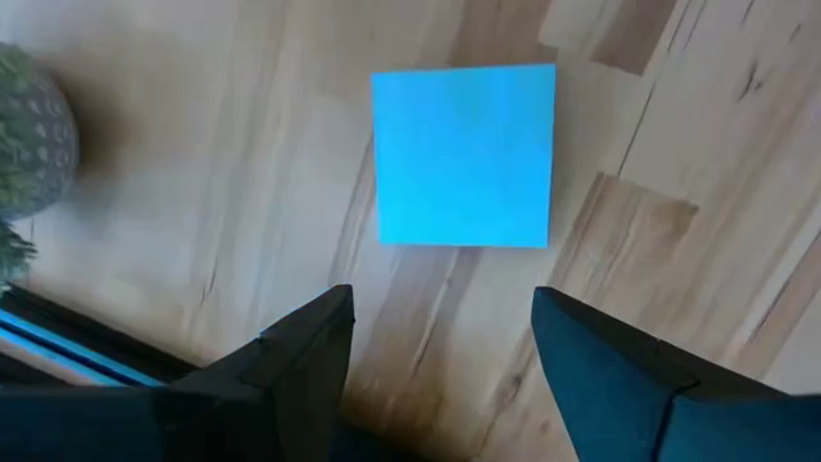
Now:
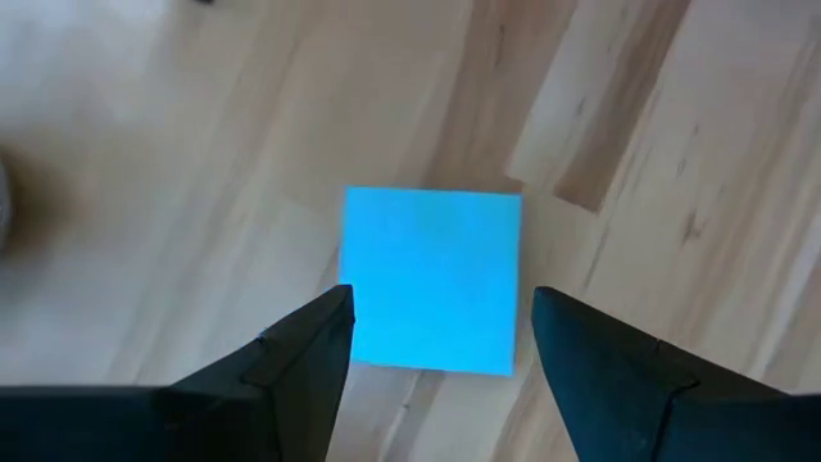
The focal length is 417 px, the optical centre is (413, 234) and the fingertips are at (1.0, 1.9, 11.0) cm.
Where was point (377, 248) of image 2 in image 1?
[409, 135]
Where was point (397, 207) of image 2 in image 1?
[425, 90]
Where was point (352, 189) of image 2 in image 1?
[378, 76]
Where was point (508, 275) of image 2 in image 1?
[542, 150]
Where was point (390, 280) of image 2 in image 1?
[423, 165]
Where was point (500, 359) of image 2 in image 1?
[536, 233]
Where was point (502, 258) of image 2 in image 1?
[535, 133]
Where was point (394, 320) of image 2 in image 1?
[430, 203]
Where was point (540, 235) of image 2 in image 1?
[577, 105]
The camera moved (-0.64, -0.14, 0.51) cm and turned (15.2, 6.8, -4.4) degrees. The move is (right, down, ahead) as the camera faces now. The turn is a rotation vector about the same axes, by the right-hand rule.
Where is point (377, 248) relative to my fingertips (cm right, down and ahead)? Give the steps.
Same point in image 1: (409, 135)
Lens distortion: small
Without the rotation = (409, 135) rotated by (-15.2, -6.8, 4.4) degrees = (363, 245)
Parallax in x = 363 - 377 = -14 px
Pixels from centre = 363 - 413 = -50 px
Depth = (focal length × move right - pixels from centre × move ahead) / parallax = (417 × (-0.64) - (-50) × 0.51) / (-14) = (-266.88 - (-25.5)) / (-14) = -241.38 / (-14) = 17.2 cm
Right of the camera = (x - centre x) × depth / focal length = (377 - 413) × 17.2 / 417 = -1.5 cm
Down from the camera = (y - centre y) × depth / focal length = (248 - 234) × 17.2 / 417 = 0.6 cm
Offset = (right, down, depth) - fingertips = (-1.5, 0.6, 17.2) - (1.0, 1.9, 11.0) = (-2.5, -1.3, 6.2) cm
Between the fingers? no
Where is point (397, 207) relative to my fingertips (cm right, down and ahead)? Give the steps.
Same point in image 1: (425, 90)
Lens distortion: small
Without the rotation = (425, 90) rotated by (-15.2, -6.8, 4.4) degrees = (382, 205)
Parallax in x = 382 - 397 = -15 px
Pixels from centre = 382 - 413 = -31 px
Depth = (focal length × move right - pixels from centre × move ahead) / parallax = (417 × (-0.64) - (-31) × 0.51) / (-15) = (-266.88 - (-15.81)) / (-15) = -251.07 / (-15) = 16.7 cm
Right of the camera = (x - centre x) × depth / focal length = (397 - 413) × 16.7 / 417 = -0.6 cm
Down from the camera = (y - centre y) × depth / focal length = (207 - 234) × 16.7 / 417 = -1.1 cm
Offset = (right, down, depth) - fingertips = (-0.6, -1.1, 16.7) - (1.0, 1.9, 11.0) = (-1.6, -3.0, 5.7) cm
Between the fingers? no
